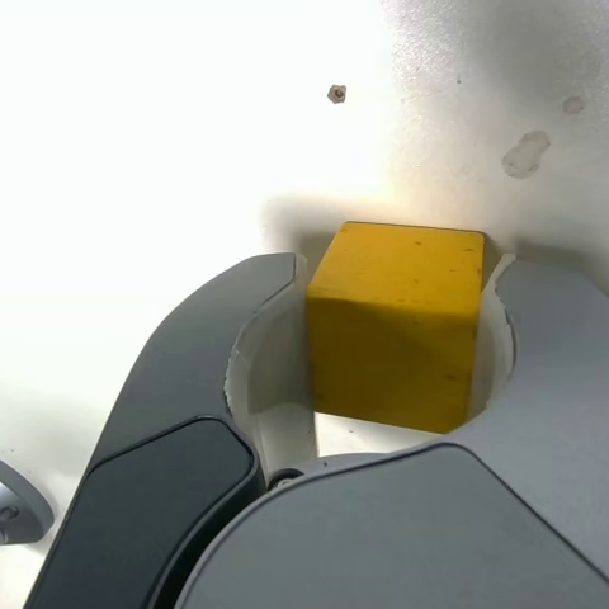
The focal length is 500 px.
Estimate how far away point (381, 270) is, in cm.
12.1
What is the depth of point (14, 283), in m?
0.21
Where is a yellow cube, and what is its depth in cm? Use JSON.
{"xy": [397, 324], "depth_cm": 11.0}
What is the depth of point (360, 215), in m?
0.15
